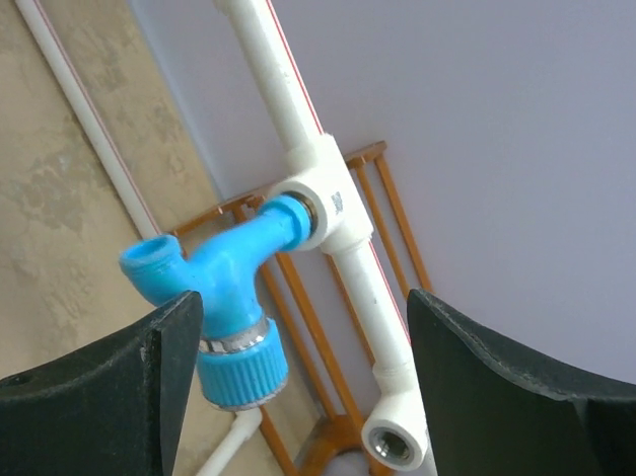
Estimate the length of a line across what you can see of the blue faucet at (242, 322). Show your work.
Physical size ≈ 6.8 cm
Opposite edges: (214, 236), (268, 399)
Size in the image = sqrt((268 - 214)^2 + (399 - 236)^2) = 172 px
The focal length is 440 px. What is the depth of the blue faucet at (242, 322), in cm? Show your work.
Depth = focal length * physical size / size in the image = 440 * 6.8 / 172 = 17.4 cm
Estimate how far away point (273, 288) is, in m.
0.79
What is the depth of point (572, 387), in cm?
6.6
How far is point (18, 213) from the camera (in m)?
0.48
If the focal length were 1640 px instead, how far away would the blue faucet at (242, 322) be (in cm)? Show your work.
Depth = focal length * physical size / size in the image = 1640 * 6.8 / 172 = 64.8 cm
